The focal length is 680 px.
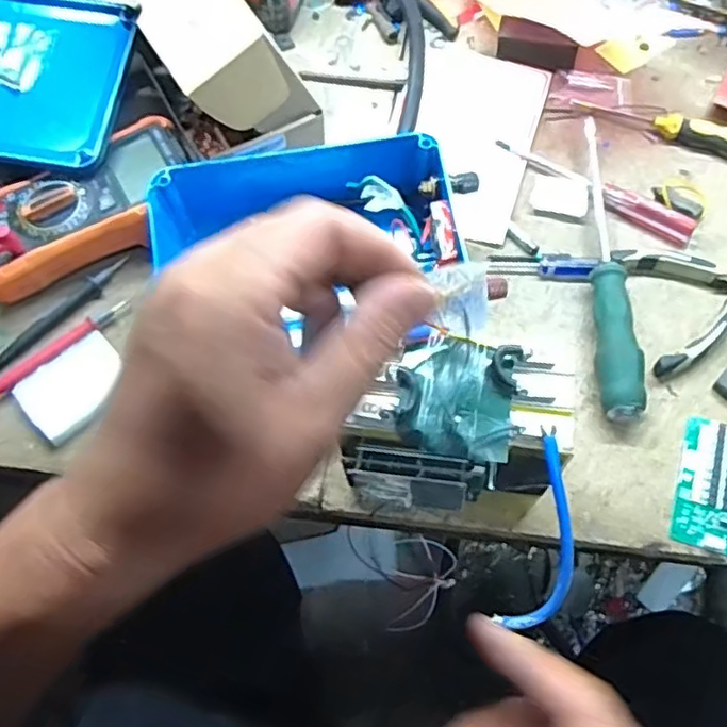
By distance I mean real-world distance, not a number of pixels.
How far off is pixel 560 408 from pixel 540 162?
0.986ft

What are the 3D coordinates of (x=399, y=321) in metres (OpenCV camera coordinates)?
(0.013, -0.014, 0.235)

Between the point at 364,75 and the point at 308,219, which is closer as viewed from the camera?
the point at 308,219

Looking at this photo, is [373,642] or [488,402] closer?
[488,402]

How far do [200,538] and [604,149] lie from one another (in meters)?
0.49

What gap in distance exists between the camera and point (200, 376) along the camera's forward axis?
0.670 ft

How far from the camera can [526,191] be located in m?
0.55

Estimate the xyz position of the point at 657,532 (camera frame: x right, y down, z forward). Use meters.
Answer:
(0.191, 0.110, 0.419)

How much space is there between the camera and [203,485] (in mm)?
210

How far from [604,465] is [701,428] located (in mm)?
74

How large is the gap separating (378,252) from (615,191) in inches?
14.48

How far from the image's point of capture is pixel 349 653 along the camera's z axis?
107.2 cm

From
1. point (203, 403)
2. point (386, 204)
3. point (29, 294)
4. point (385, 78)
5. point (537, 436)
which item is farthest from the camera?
point (385, 78)

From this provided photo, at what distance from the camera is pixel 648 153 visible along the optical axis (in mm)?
562

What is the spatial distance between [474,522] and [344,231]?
0.27 metres

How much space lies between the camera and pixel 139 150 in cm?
54.3

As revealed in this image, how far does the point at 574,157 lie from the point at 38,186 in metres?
0.42

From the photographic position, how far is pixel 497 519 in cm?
43.3

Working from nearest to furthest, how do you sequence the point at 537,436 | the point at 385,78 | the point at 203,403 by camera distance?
the point at 203,403
the point at 537,436
the point at 385,78

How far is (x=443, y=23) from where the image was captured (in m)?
0.63

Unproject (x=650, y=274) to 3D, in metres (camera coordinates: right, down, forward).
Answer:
(0.222, -0.067, 0.506)

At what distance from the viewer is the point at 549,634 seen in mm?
1042

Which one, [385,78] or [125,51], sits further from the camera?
[385,78]
